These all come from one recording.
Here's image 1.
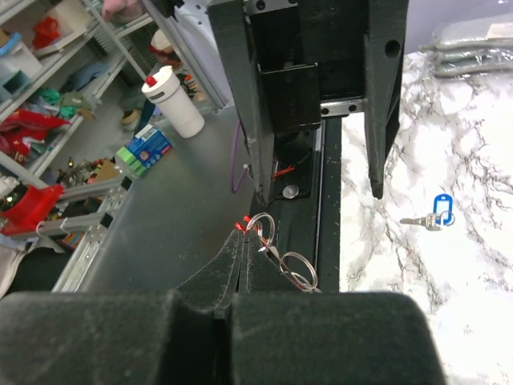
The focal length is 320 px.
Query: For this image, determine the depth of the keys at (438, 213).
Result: 420 millimetres.
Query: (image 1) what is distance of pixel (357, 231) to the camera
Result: 459 millimetres.
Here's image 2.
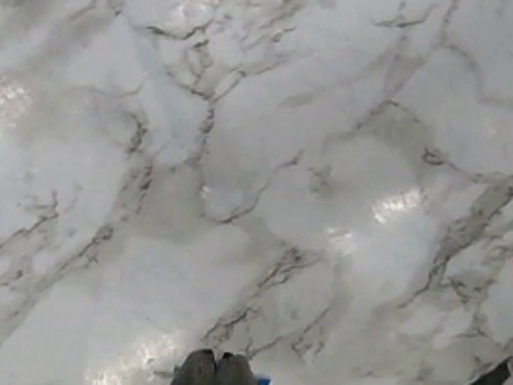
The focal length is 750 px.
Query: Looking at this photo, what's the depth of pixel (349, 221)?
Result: 389 millimetres.
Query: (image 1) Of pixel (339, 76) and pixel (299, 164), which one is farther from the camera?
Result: Pixel (299, 164).
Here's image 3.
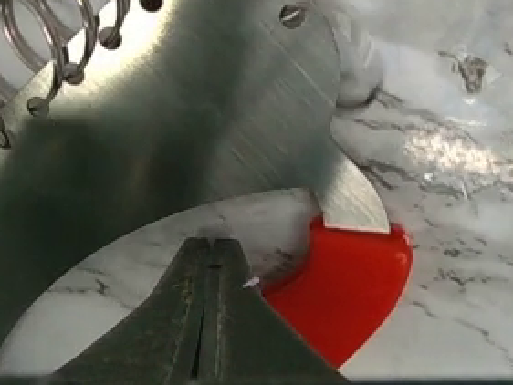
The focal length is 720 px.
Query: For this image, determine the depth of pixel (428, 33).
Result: 130 millimetres.
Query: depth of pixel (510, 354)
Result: 159 millimetres.
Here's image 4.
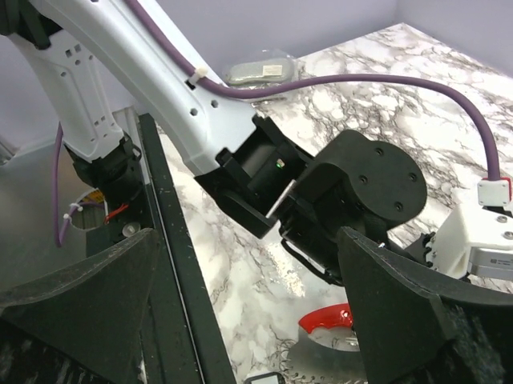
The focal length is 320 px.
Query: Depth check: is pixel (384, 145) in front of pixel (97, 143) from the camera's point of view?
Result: Yes.
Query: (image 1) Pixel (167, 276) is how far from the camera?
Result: 564 millimetres.
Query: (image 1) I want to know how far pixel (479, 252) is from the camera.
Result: 371 millimetres.
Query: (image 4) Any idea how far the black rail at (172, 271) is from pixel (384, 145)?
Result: 363 millimetres.
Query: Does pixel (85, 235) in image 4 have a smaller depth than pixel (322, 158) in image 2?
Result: No.
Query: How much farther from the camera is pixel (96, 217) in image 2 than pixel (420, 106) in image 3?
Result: 227 millimetres.
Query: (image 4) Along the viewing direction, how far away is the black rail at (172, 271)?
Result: 464 millimetres.
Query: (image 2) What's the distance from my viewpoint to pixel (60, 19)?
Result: 354 millimetres.
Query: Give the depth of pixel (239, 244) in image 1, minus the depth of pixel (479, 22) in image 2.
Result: -275 millimetres.
